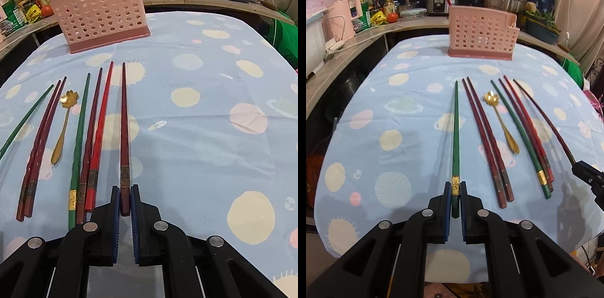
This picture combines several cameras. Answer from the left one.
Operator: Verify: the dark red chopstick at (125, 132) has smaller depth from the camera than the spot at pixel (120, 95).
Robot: yes
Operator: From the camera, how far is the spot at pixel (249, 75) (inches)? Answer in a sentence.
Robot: In camera coordinates, the spot at pixel (249, 75) has a depth of 8.7 inches.
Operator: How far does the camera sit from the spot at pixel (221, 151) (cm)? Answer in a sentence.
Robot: Measured from the camera, the spot at pixel (221, 151) is 16.1 centimeters away.
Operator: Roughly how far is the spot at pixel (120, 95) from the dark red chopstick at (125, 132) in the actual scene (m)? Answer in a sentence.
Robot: The estimated distance from the dark red chopstick at (125, 132) to the spot at pixel (120, 95) is 0.071 meters.
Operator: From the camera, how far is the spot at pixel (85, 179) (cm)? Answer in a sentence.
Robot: The depth of the spot at pixel (85, 179) is 15.9 centimeters.
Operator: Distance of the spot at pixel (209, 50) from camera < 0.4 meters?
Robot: yes
